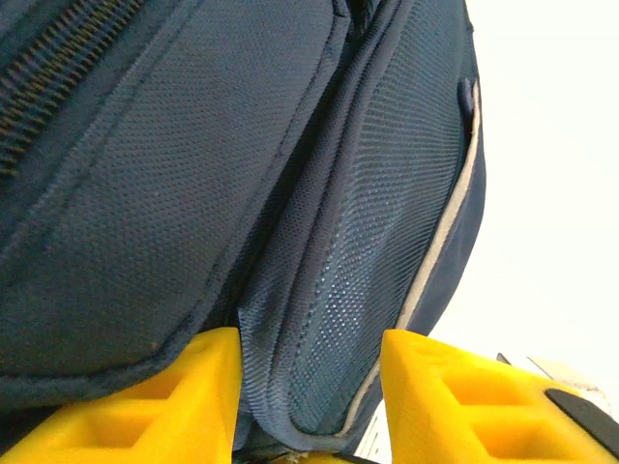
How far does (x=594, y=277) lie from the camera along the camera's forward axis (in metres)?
0.48

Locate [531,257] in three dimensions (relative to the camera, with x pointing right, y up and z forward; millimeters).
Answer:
(300, -37, 505)

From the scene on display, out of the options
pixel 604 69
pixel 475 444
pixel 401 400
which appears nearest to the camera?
pixel 475 444

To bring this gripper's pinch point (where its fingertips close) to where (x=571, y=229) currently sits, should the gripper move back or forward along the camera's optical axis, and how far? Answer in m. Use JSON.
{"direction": "forward", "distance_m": 0.387}

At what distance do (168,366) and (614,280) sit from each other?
1.884 feet

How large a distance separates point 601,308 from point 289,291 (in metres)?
0.55

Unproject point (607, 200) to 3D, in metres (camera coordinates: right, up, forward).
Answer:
(0.370, 0.037, 0.463)

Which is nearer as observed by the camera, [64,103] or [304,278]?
[64,103]

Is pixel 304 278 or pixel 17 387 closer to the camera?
pixel 17 387

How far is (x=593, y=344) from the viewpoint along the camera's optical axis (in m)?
0.49

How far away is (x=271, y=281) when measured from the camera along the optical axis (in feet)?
0.30

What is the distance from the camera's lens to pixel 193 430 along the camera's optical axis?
60 mm

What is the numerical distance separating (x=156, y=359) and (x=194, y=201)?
0.03 metres

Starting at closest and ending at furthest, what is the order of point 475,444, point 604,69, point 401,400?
point 475,444 < point 401,400 < point 604,69

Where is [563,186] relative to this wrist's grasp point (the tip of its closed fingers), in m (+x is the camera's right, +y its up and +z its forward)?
(0.326, 0.086, 0.385)

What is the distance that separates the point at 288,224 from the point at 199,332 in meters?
0.03

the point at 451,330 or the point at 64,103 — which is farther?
the point at 451,330

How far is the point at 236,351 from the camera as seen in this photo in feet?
0.28

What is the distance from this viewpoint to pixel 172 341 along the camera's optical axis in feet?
0.23

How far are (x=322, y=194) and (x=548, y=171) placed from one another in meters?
0.50

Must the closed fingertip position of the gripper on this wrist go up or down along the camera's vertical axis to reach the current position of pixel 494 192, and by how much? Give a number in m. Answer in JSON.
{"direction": "up", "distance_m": 0.081}

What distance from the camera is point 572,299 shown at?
1.615ft

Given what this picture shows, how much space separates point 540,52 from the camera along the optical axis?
0.47 metres

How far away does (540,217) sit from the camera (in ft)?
1.62

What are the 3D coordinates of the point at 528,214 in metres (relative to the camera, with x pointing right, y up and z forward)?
(0.293, 0.022, 0.500)

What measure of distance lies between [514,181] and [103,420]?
1.795 feet

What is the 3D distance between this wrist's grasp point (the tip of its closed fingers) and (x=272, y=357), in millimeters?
10
